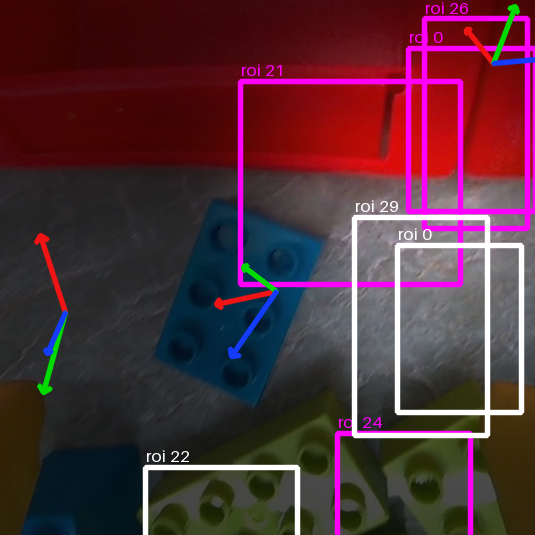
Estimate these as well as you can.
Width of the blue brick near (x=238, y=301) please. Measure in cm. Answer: Close to 3.1 cm.
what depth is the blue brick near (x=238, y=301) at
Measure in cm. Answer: The depth is 13.7 cm.
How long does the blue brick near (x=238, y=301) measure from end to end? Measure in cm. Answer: It's 4.7 cm long.
